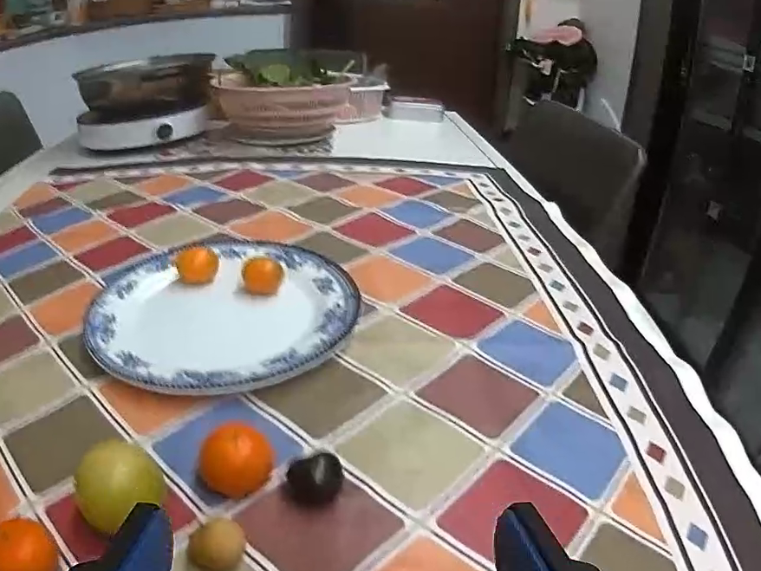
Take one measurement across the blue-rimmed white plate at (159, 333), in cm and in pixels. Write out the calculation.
True size ≈ 21.3 cm
Opposite edges: (84, 323), (360, 310)
Size in the image = √((360 - 84)² + (323 - 310)²) = 276 px
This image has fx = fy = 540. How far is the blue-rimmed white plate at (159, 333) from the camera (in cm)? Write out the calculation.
Distance = focal length × true size / size in the image = 540 × 21.3 / 276 = 41.7 cm
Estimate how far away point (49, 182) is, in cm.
70.0
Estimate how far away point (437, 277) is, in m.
0.478
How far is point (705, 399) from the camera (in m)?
0.350
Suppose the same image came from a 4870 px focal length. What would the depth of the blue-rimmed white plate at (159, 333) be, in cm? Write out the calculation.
Distance = focal length × true size / size in the image = 4870 × 21.3 / 276 = 375.8 cm
